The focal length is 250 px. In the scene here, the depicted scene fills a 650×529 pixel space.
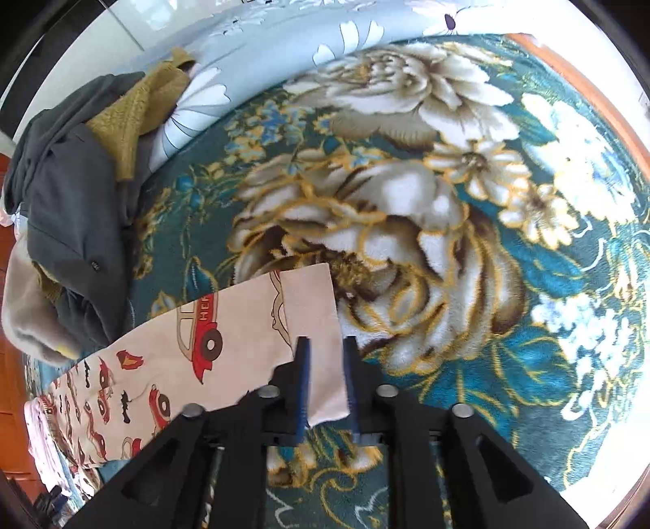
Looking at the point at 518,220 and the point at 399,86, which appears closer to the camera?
the point at 518,220

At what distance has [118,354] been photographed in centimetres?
19.2

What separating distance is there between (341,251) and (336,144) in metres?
0.101

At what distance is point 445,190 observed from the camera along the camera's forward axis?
160 millimetres

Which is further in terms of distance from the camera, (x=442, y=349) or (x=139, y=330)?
(x=139, y=330)

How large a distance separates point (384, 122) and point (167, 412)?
32.2cm

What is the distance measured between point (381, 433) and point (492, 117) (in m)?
0.270

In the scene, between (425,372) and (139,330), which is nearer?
(425,372)

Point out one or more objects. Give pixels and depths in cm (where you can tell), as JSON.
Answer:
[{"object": "pale floral pillow", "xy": [284, 44]}, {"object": "trouser leg", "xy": [211, 337], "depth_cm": 17.0}]

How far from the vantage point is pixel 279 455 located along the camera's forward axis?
0.137 metres

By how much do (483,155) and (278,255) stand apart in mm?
187

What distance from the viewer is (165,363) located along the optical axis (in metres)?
0.175

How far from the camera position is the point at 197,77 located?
0.757 feet

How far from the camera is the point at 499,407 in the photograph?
0.110m

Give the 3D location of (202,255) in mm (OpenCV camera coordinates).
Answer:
(-104, -17, 198)

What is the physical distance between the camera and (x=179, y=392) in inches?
6.51

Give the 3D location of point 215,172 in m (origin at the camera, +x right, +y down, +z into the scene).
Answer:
(-0.111, -0.105, 0.223)

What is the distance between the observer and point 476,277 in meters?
0.139
